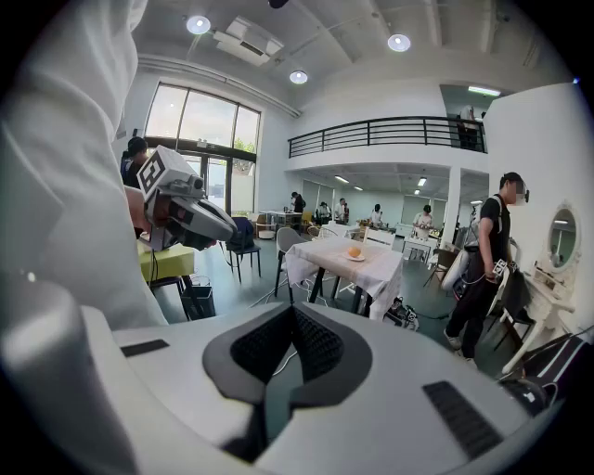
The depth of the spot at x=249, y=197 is 4713mm.
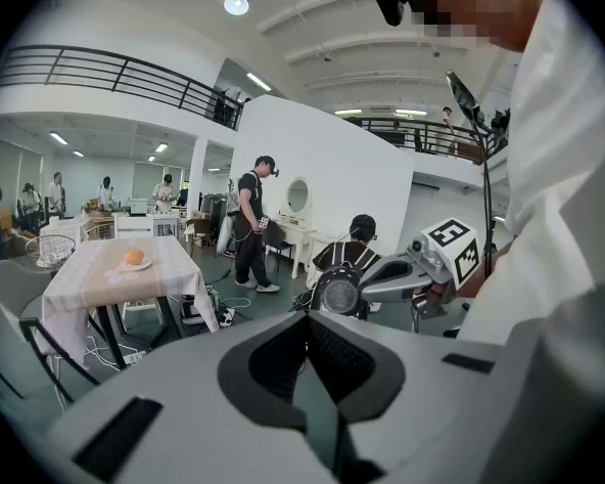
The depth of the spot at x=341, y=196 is 2261mm.
